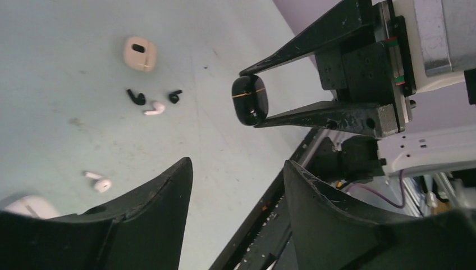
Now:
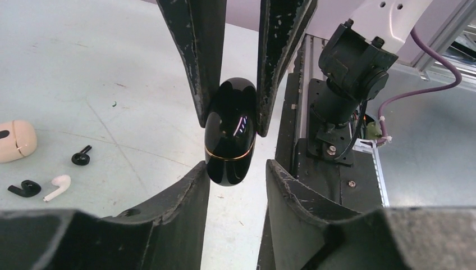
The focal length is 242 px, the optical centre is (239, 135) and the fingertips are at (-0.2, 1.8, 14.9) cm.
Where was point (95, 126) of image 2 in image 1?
[188, 76]
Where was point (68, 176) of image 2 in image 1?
[164, 106]
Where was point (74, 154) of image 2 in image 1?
[172, 92]
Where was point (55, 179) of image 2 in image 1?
[156, 104]
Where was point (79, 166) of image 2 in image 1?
[171, 102]
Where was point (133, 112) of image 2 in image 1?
[214, 81]
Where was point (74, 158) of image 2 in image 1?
[171, 95]
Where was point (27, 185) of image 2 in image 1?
[142, 98]
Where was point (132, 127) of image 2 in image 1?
[210, 94]
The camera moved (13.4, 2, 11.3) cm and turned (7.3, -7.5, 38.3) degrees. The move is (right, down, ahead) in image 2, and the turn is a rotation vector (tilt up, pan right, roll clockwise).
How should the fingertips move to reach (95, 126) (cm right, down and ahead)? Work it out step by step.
In image 1: (188, 76)
Lens distortion: small
With the camera's turn undone = (188, 76) rotated by (-7.3, 7.5, -38.3) degrees = (204, 139)
Shift in x = 204 - 95 = 109 px
Pixels from centre = 204 - 239 = -35 px
Depth = (focal length * move right - pixels from centre * move ahead) / shift = (242 * 13.4 - (-35) * 11.3) / 109 = (3242.8 - (-395.5)) / 109 = 3638.3 / 109 = 33.4 cm
Right of the camera: about -20.1 cm
Down from the camera: about -1.3 cm
From the fingertips = (right, down, depth) - fingertips = (-20.1, -1.3, 33.4) - (-0.2, 1.8, 14.9) = (-19.9, -3.1, 18.5) cm
Between the fingers? no
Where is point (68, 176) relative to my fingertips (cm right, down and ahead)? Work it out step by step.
In image 1: (164, 106)
Lens distortion: small
With the camera's turn undone = (164, 106) rotated by (-7.3, 7.5, -38.3) degrees = (203, 176)
Shift in x = 203 - 68 = 135 px
Pixels from centre = 203 - 239 = -36 px
Depth = (focal length * move right - pixels from centre * move ahead) / shift = (242 * 13.4 - (-36) * 11.3) / 135 = (3242.8 - (-406.8)) / 135 = 3649.6 / 135 = 27.0 cm
Right of the camera: about -19.3 cm
Down from the camera: about 4.6 cm
From the fingertips = (right, down, depth) - fingertips = (-19.3, 4.6, 27.0) - (-0.2, 1.8, 14.9) = (-19.1, 2.8, 12.1) cm
Between the fingers? no
